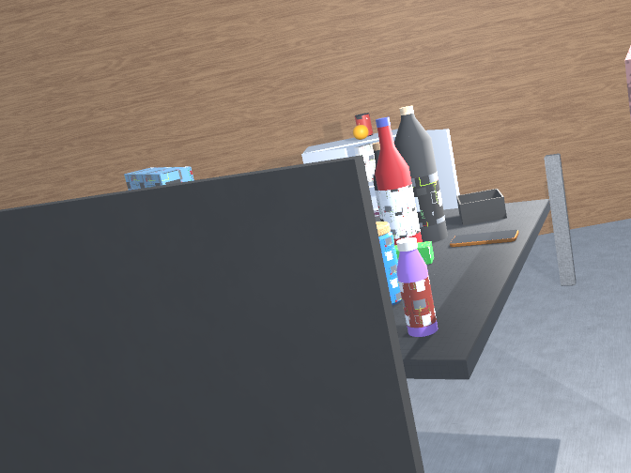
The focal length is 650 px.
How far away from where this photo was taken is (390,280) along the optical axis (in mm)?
1121

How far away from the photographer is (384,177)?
1394 millimetres

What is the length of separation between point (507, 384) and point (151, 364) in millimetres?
1750

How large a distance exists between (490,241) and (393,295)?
0.350 meters

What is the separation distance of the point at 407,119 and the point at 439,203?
0.203 metres

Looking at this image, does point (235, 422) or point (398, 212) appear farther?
point (398, 212)

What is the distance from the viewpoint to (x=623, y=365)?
219.2 cm

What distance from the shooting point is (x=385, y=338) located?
0.617 meters

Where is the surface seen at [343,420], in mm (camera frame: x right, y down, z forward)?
(29, 190, 668)

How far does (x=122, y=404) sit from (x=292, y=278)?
31.8 centimetres

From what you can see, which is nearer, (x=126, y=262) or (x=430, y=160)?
(x=126, y=262)

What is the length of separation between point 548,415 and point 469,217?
0.829 m

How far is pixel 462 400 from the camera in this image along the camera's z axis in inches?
86.91

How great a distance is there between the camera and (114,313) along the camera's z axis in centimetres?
77.0

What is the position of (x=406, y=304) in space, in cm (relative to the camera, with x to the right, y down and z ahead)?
(13.7, 10.3, 97.6)

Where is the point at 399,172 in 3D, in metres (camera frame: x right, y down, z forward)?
(0.181, -0.138, 1.387)

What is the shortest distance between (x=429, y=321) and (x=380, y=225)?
0.214m

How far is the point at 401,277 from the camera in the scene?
38.02 inches

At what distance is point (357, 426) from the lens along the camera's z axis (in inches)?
26.09

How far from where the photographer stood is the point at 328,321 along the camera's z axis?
0.641m
